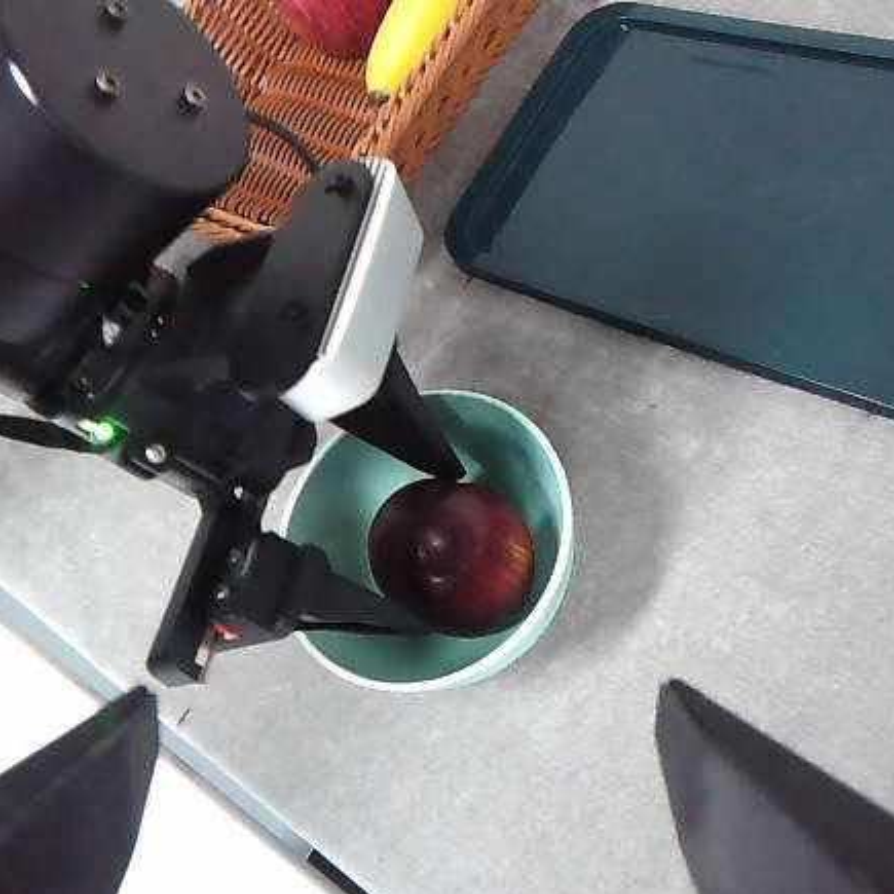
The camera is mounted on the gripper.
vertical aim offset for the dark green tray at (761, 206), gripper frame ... 1.6in up
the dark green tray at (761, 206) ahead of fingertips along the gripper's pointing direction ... 12.3in
